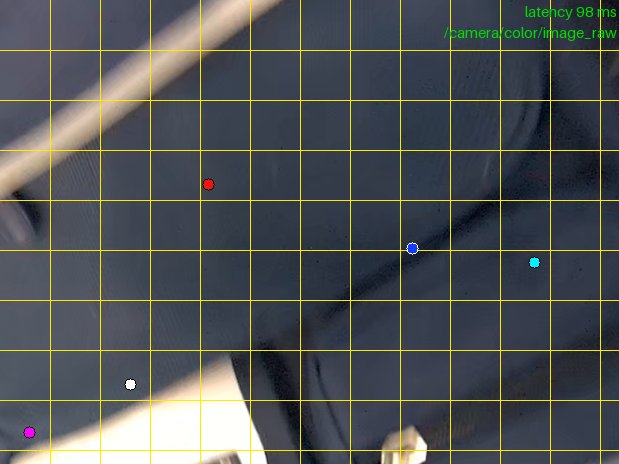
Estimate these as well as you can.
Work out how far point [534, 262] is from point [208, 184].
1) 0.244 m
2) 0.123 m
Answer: 2
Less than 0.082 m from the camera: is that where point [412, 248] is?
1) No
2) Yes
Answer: 1
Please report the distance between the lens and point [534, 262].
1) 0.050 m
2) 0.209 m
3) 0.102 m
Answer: 2
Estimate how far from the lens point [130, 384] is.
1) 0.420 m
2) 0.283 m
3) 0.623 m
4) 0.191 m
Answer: 4
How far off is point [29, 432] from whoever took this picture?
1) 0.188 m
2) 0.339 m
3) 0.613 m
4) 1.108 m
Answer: 1
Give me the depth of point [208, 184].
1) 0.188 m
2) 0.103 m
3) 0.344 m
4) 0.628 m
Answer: 1
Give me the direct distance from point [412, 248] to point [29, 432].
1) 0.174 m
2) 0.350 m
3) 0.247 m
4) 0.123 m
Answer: 1
